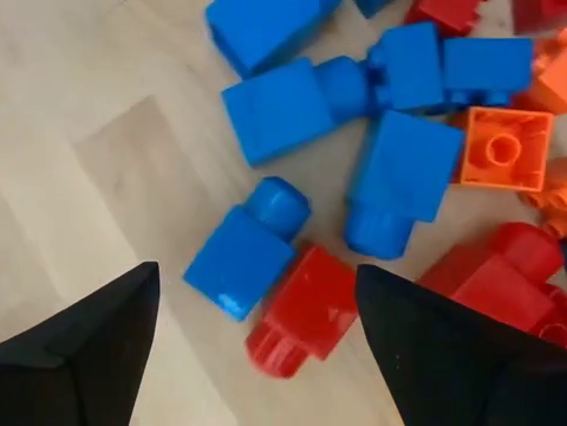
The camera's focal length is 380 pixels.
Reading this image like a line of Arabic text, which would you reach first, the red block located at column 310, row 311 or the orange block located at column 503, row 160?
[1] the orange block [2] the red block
[1]
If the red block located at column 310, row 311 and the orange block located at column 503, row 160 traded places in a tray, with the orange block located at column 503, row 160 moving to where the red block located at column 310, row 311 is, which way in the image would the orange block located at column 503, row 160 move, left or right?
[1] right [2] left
[2]
